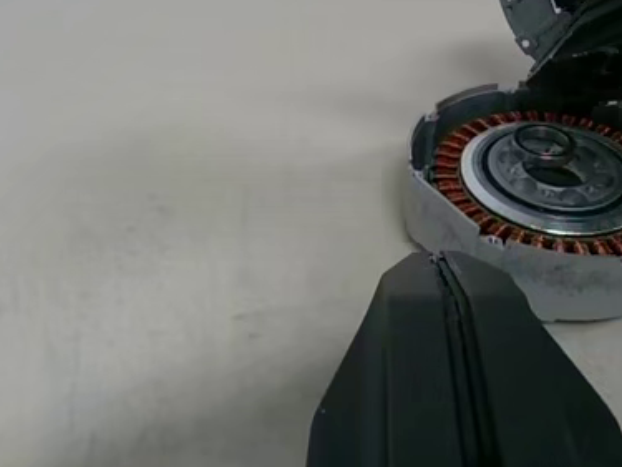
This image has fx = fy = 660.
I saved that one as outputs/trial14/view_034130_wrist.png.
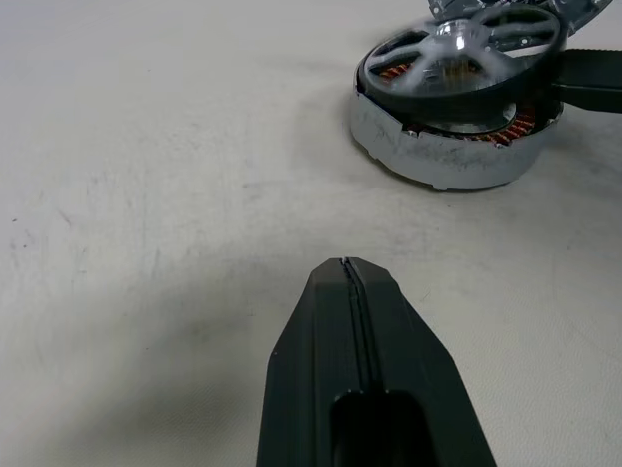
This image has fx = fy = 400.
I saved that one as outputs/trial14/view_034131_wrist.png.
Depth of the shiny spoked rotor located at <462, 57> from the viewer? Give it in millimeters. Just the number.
163
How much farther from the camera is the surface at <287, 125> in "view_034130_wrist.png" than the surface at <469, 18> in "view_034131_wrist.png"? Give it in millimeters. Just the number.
67
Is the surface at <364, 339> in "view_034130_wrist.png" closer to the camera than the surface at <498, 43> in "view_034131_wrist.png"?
yes
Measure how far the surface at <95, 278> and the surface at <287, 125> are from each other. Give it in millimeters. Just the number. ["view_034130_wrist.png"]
94
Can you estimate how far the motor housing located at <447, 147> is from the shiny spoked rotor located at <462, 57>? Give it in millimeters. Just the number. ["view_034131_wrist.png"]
41
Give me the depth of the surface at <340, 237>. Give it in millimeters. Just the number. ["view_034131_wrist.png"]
156
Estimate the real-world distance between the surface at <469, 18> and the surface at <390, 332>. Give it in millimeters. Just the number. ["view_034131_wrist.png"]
179
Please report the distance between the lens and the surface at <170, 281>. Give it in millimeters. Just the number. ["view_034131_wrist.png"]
141
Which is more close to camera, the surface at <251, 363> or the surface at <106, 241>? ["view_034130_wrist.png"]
surface at <251, 363>
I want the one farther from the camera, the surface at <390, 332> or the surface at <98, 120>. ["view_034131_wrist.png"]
surface at <98, 120>
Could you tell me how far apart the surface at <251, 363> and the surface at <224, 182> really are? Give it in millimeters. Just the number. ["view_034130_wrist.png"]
78
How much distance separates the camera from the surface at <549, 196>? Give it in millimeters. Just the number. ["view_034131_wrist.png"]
171
